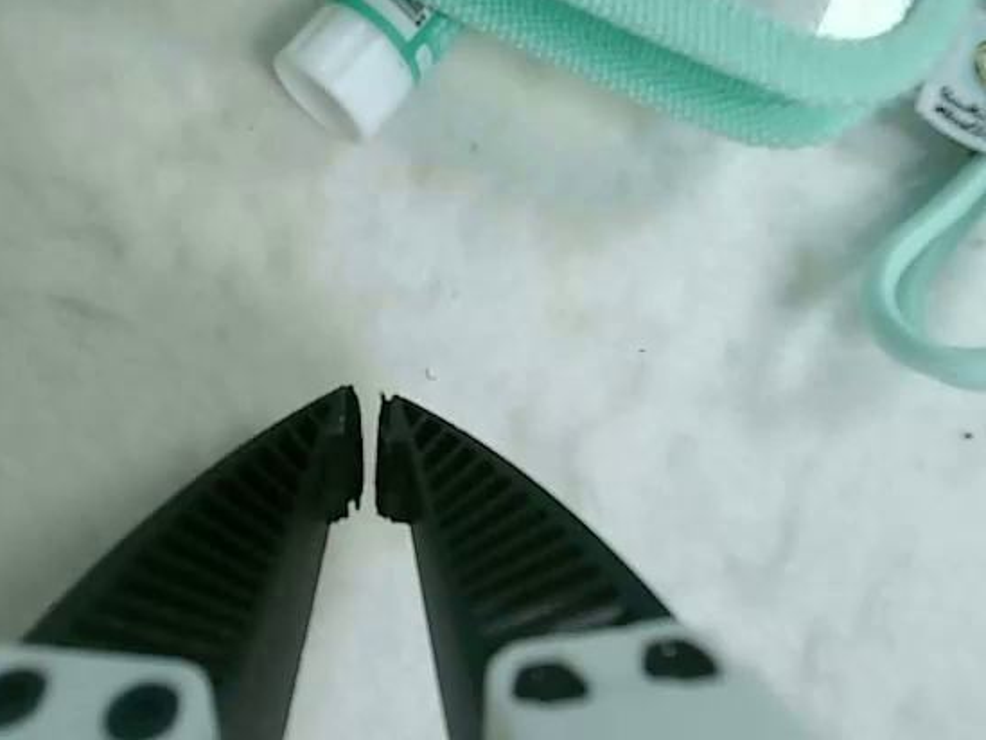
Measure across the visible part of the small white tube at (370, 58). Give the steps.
Physical span: about 2.0 cm
Edges: (315, 13), (411, 92)
Span in the image = sqrt((411 - 315)^2 + (92 - 13)^2) = 124 px
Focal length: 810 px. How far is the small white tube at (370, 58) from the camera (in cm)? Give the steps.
Depth = focal length * physical span / span in the image = 810 * 2.0 / 124 = 13.1 cm
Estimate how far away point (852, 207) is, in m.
0.158
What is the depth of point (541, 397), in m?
0.149
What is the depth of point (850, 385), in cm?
15.6
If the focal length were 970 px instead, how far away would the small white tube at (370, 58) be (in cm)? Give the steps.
Depth = focal length * physical span / span in the image = 970 * 2.0 / 124 = 15.6 cm
